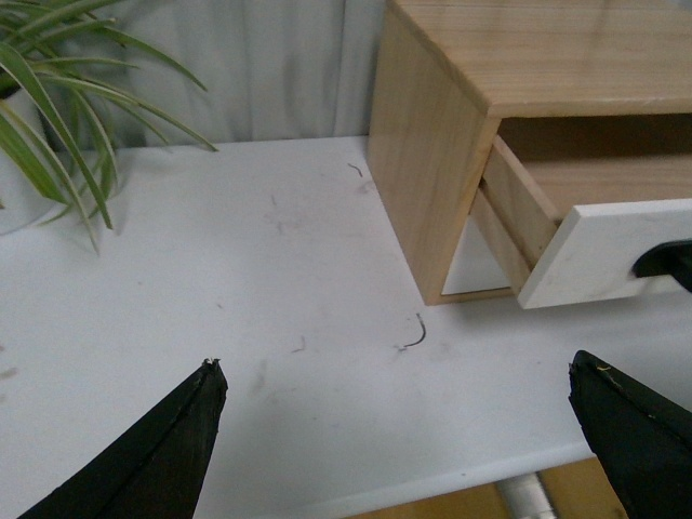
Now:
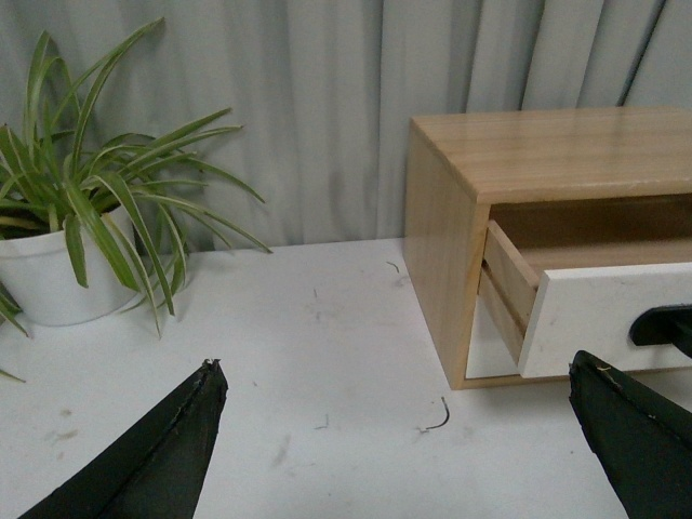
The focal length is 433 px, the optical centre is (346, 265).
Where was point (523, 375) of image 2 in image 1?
[526, 307]
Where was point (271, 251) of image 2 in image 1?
[217, 149]
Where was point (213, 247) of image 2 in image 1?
[145, 141]
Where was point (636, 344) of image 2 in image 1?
[635, 276]
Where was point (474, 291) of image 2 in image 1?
[465, 211]
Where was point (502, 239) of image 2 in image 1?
[511, 160]
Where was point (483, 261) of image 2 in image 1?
[482, 180]
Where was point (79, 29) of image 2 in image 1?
out of view
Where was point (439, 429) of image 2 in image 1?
[417, 347]
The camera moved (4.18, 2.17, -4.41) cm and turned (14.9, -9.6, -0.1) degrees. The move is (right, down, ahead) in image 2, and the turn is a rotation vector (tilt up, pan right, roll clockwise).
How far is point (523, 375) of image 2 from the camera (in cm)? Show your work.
Same point in image 1: (526, 307)
Lens distortion: small
Corrected for the turn = (526, 307) rotated by (-14.9, 9.6, 0.1) degrees = (634, 437)
Parallax in x = 634 − 523 = 111 px
Pixels from centre = 634 − 346 = 288 px
Depth = (focal length × move right − pixels from centre × move ahead) / parallax = (433 × 4.18 − 288 × (-4.41)) / 111 = (1809.94 − (-1270.08)) / 111 = 3080.02 / 111 = 27.7 cm
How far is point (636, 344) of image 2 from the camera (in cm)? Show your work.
Same point in image 1: (635, 276)
Lens distortion: small
Corrected for the turn = (635, 276) rotated by (-14.9, 9.6, 0.1) degrees = (772, 403)
Parallax in x = 772 − 636 = 136 px
Pixels from centre = 772 − 346 = 426 px
Depth = (focal length × move right − pixels from centre × move ahead) / parallax = (433 × 4.18 − 426 × (-4.41)) / 136 = (1809.94 − (-1878.66)) / 136 = 3688.6 / 136 = 27.1 cm
